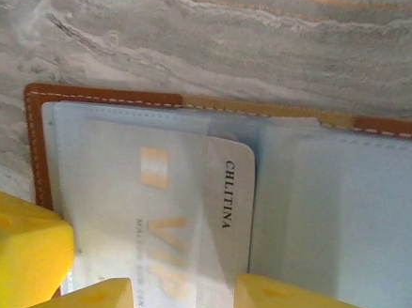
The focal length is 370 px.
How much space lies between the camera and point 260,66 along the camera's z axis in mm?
91

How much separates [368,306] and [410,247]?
0.02 metres

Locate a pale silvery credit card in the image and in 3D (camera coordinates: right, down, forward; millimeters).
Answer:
[179, 211], at (-8, 16, 101)

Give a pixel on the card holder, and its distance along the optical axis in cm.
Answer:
[38,144], 12.3 cm

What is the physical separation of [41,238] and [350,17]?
0.10 meters

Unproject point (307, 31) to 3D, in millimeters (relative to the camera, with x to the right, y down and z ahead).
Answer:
(23, -28, 85)

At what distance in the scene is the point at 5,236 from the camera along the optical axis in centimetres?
8.9

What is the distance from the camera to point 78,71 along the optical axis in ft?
0.37

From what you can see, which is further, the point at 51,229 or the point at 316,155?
the point at 51,229

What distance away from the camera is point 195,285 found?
106mm

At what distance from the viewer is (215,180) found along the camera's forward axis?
9.5 centimetres

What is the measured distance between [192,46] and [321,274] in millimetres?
67

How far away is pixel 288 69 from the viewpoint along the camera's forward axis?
0.293 ft

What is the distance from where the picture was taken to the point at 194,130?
0.10 meters

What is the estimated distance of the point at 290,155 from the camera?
0.09 meters

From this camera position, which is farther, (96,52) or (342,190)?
(96,52)

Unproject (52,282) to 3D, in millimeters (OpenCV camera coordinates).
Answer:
(-47, 40, 110)
